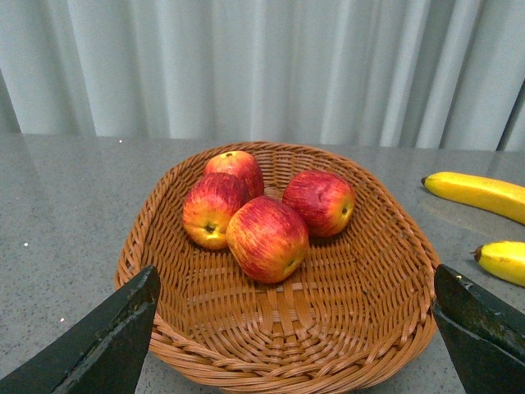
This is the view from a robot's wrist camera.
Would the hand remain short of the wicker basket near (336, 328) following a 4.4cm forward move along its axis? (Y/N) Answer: Y
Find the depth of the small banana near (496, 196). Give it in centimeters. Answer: about 42.1cm
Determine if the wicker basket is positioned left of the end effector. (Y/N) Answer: N
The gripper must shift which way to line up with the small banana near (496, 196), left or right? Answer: right
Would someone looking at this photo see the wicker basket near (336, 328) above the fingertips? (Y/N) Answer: N
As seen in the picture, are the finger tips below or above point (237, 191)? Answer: below
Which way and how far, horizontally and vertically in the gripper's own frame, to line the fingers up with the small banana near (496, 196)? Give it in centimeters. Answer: right by 29.6cm, down by 13.5cm
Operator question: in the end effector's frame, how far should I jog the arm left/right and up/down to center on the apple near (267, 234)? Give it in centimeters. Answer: left by 0.5cm, down by 8.2cm
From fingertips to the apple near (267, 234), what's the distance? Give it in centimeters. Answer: about 15.7cm
